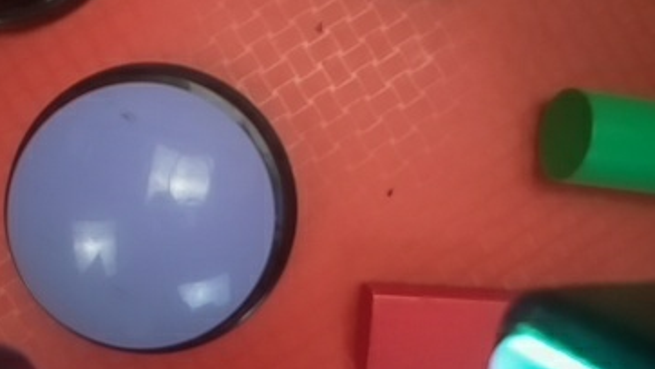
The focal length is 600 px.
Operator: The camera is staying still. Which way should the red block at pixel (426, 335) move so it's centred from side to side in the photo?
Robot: Left
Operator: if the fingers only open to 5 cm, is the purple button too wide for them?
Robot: Yes
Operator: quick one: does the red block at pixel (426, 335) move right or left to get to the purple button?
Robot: Left
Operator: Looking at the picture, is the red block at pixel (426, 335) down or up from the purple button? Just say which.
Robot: Down
